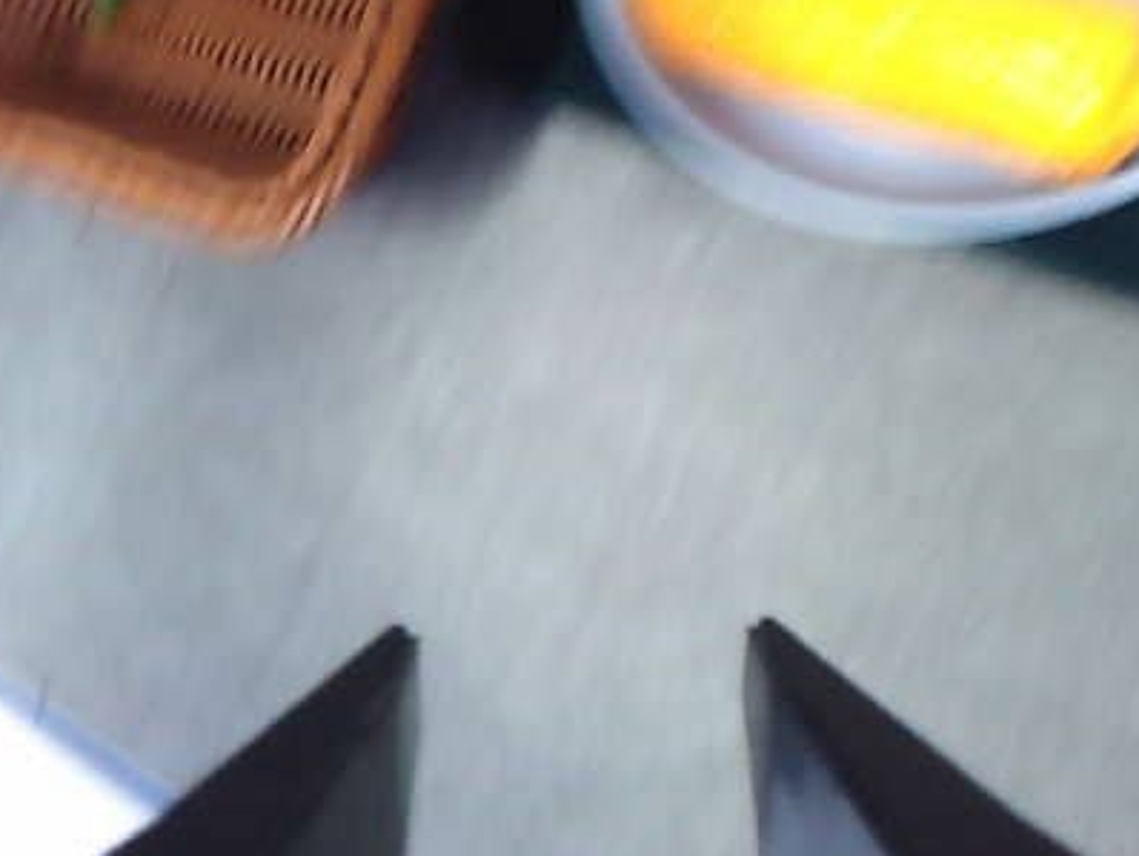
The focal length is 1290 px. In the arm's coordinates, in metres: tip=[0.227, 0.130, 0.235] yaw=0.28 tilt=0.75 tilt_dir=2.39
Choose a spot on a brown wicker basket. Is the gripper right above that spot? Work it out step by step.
Brown wicker basket: pixel (230, 101)
Going straight down, the gripper lands at: (956, 683)
Error right in the picture ≈ -0.213 m
Error up in the picture ≈ 0.181 m
Picture right, in the arm's axes = (cos(yaw), sin(yaw)) = (cos(0.28), sin(0.28)) = (0.961, 0.276)
Picture up, in the arm's axes = (-sin(yaw), cos(yaw)) = (-0.276, 0.961)
Move = error right · picture right + error up · picture up = -0.213 · (0.961, 0.276) + 0.181 · (-0.276, 0.961) = (-0.255, 0.115) m
Target = tip + move = (0.227, 0.130) + (-0.255, 0.115) = (-0.028, 0.245) m
Length of the move = √((-0.255)² + 0.115²) = 0.280 m
Lined up (within 0.02 m)? 0.280 ≥ 0.02, so no
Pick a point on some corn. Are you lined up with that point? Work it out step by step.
Corn: pixel (1031, 64)
Going straight down, the gripper lands at: (956, 683)
Error right in the picture ≈ 0.033 m
Error up in the picture ≈ 0.132 m
Picture right, in the arm's axes = (cos(yaw), sin(yaw)) = (cos(0.28), sin(0.28)) = (0.961, 0.276)
Picture up, in the arm's axes = (-sin(yaw), cos(yaw)) = (-0.276, 0.961)
Move = error right · picture right + error up · picture up = 0.033 · (0.961, 0.276) + 0.132 · (-0.276, 0.961) = (-0.005, 0.136) m
Target = tip + move = (0.227, 0.130) + (-0.005, 0.136) = (0.222, 0.266) m
Length of the move = √((-0.005)² + 0.136²) = 0.136 m
Lined up (within 0.02 m)? 0.136 ≥ 0.02, so no
